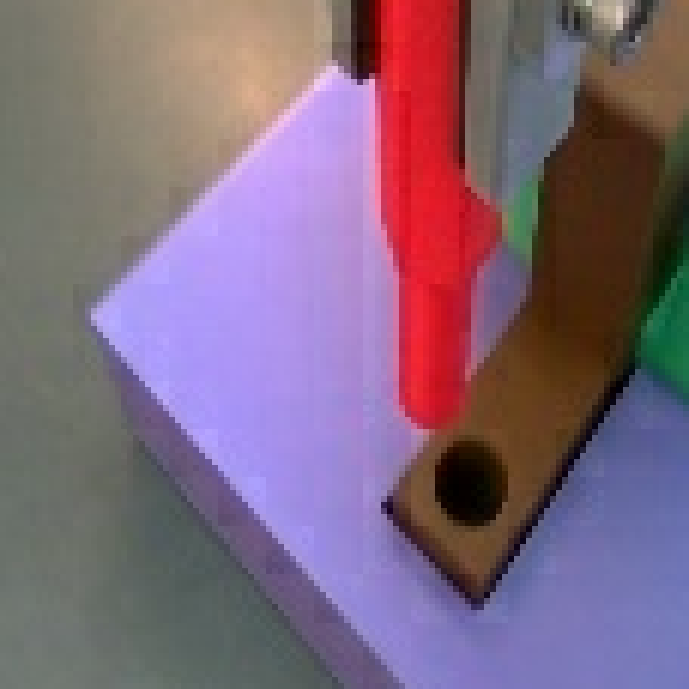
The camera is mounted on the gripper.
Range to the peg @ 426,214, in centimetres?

roughly 16.6 cm

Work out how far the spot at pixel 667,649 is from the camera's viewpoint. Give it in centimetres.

roughly 23.2 cm

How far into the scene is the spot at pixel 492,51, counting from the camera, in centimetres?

roughly 12.8 cm

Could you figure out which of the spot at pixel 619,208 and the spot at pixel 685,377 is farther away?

the spot at pixel 685,377

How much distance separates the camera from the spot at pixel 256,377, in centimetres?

roughly 27.4 cm

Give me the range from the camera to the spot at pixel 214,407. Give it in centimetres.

roughly 27.0 cm

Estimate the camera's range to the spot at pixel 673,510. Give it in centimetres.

roughly 24.7 cm

